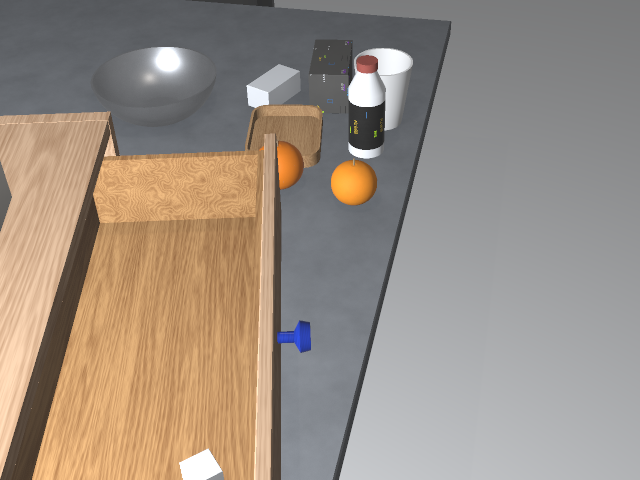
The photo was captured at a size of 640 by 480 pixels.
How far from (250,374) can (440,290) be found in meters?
1.38

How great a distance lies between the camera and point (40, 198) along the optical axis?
0.76 m

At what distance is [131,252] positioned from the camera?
2.901 feet

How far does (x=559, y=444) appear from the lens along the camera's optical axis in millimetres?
1637

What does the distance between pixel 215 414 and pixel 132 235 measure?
268mm

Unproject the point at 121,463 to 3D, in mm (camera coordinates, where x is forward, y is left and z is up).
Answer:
(682, 161, -181)

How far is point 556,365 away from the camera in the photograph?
1.79 metres

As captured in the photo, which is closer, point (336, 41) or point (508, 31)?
point (336, 41)

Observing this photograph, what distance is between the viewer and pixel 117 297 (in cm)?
83.2

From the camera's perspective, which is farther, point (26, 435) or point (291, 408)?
point (291, 408)

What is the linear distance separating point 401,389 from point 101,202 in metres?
1.00

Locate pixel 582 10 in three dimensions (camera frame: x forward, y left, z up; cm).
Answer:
(310.3, -96.8, 84.6)

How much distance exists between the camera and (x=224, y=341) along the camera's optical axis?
78.3 cm

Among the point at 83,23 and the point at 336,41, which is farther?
the point at 83,23

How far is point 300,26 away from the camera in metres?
1.60

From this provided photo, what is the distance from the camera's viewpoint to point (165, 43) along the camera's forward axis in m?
1.56

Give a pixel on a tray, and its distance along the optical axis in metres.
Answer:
[288,128], 1.318 metres

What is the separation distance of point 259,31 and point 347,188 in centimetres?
57.9
